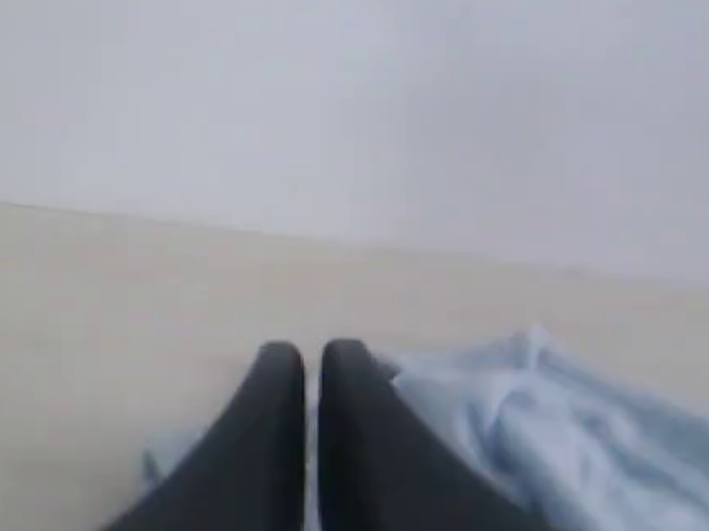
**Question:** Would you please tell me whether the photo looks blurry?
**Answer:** Yes, the photo looks blurry.

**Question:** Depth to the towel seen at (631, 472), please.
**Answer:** Looks like 0.486 m.

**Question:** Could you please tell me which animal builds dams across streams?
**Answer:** The beaver.

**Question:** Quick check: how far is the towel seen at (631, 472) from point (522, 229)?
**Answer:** The distance is about 0.314 m.

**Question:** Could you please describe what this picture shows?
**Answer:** A blurry view shows two dark gripper fingers in front of a crumpled light blue cloth on a beige surface, with a pale background behind.

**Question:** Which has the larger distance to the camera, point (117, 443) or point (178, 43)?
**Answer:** It's point (178, 43).

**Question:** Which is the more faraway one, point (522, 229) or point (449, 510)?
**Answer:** Farther: point (522, 229)

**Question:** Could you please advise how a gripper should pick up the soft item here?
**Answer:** Gently pinch a raised fold.

